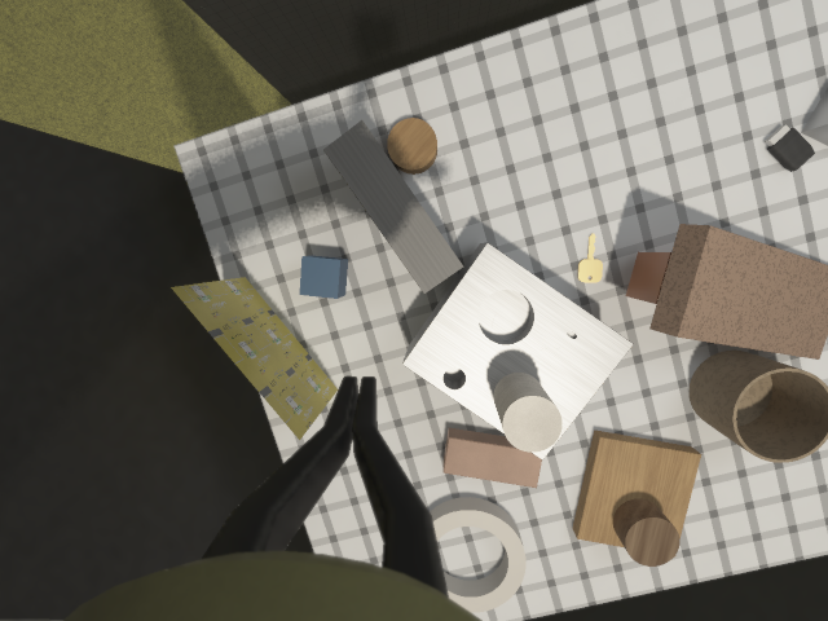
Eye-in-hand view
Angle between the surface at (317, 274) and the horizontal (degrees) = 0
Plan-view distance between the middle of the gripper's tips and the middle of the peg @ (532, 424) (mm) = 115
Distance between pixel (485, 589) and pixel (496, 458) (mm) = 143
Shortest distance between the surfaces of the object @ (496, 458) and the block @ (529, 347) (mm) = 14
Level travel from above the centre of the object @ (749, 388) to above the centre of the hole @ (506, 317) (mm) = 238
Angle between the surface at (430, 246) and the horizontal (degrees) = 0
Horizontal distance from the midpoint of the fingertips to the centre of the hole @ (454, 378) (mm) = 71
